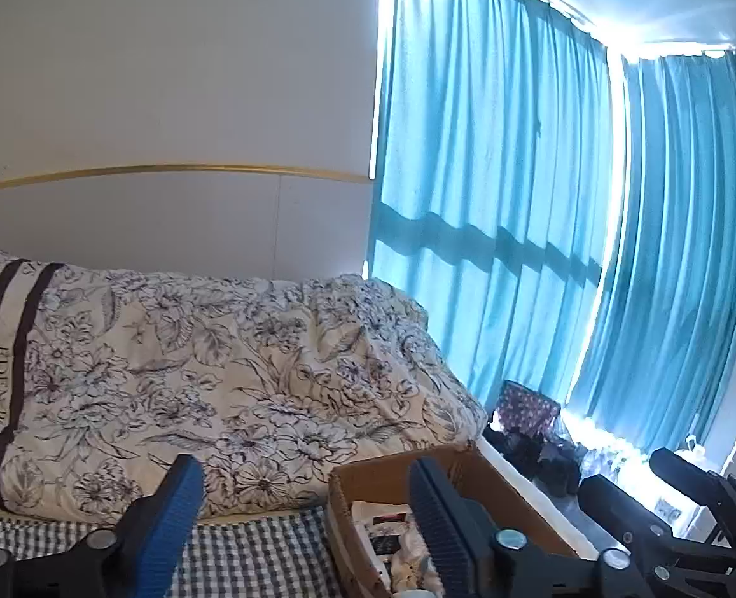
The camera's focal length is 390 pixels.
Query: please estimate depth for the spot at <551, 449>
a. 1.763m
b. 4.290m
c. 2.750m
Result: a
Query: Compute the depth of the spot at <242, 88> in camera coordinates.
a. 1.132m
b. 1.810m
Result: a
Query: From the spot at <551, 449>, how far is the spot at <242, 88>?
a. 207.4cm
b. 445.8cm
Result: a
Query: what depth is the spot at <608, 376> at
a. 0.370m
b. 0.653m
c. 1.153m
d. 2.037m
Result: d
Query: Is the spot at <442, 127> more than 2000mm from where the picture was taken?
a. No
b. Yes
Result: a
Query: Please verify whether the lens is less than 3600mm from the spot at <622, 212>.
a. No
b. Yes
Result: b
